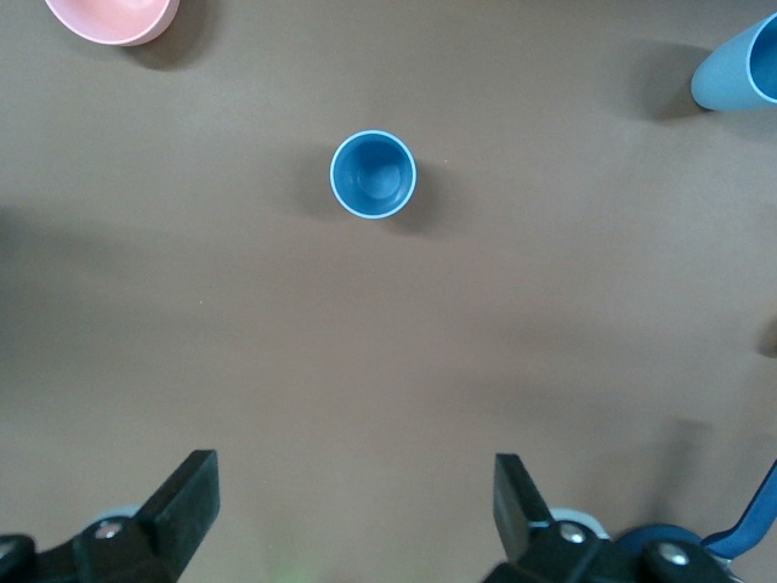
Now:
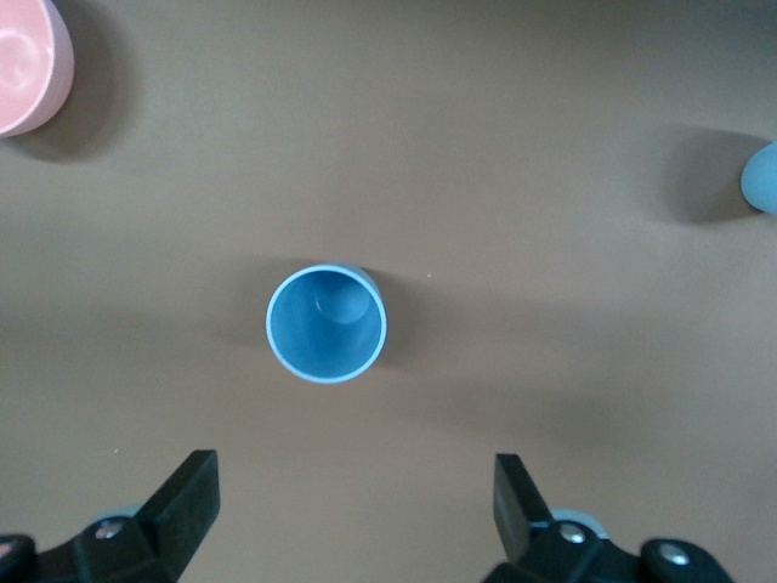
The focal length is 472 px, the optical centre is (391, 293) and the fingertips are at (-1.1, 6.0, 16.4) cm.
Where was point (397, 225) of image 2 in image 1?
[422, 119]
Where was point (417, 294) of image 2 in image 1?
[436, 175]
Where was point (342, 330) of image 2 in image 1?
[379, 201]
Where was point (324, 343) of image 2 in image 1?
[366, 203]
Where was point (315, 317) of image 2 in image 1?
[358, 188]
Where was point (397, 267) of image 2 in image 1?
[422, 153]
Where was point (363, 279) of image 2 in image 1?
[402, 142]
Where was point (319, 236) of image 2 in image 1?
[365, 125]
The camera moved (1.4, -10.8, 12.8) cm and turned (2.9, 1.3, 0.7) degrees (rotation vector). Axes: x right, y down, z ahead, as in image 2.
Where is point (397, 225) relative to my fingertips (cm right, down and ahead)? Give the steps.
In image 1: (422, 119)
Lens distortion: small
With the camera's turn undone = (422, 119) rotated by (-2.9, -1.3, -0.7) degrees = (409, 146)
Shift in y = 146 - 225 = -79 px
Pixels from centre = 146 - 293 = -147 px
Depth = (focal length * move down - pixels from centre * move ahead) / shift = (472 * (-10.8) - (-147) * 12.8) / (-79) = (-5097.6 - (-1881.6)) / (-79) = -3216 / (-79) = 40.7 cm
Right of the camera = (x - centre x) * depth / focal length = (397 - 391) * 40.7 / 472 = 0.5 cm
Down from the camera = (y - centre y) * depth / focal length = (225 - 293) * 40.7 / 472 = -5.9 cm
From the fingertips = (right, down, depth) - fingertips = (0.5, -5.9, 40.7) - (-1.1, 6.0, 16.4) = (1.6, -11.9, 24.3) cm
Between the fingers? no
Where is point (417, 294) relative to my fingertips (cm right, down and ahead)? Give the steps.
In image 1: (436, 175)
Lens distortion: small
With the camera's turn undone = (436, 175) rotated by (-2.9, -1.3, -0.7) degrees = (423, 200)
Shift in y = 200 - 294 = -94 px
Pixels from centre = 200 - 293 = -93 px
Depth = (focal length * move down - pixels from centre * move ahead) / shift = (472 * (-10.8) - (-93) * 12.8) / (-94) = (-5097.6 - (-1190.4)) / (-94) = -3907.2 / (-94) = 41.6 cm
Right of the camera = (x - centre x) * depth / focal length = (417 - 391) * 41.6 / 472 = 2.3 cm
Down from the camera = (y - centre y) * depth / focal length = (294 - 293) * 41.6 / 472 = 0.1 cm
From the fingertips = (right, down, depth) - fingertips = (2.3, 0.1, 41.6) - (-1.1, 6.0, 16.4) = (3.4, -5.9, 25.2) cm
Between the fingers? no
